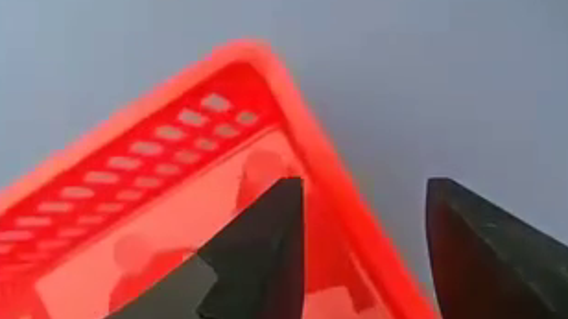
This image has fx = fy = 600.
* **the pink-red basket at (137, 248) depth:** 0.190 meters.
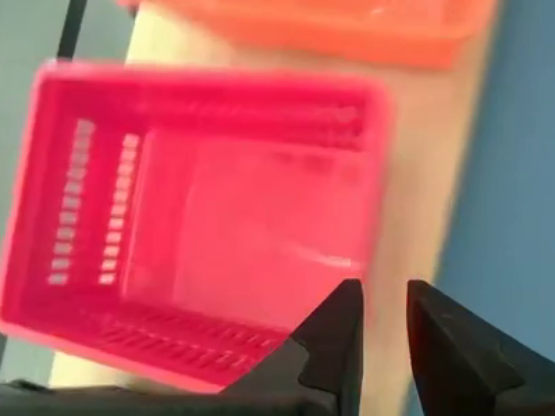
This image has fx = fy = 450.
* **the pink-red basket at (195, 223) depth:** 0.237 meters.
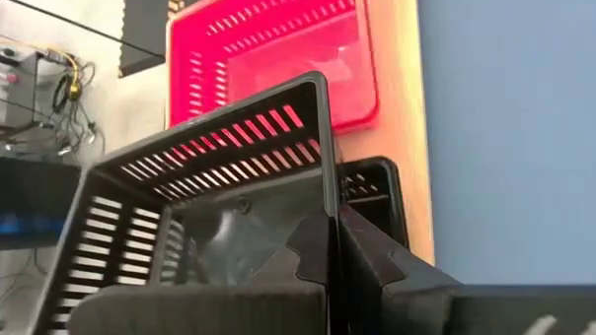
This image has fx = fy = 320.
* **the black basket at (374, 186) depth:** 0.188 meters.
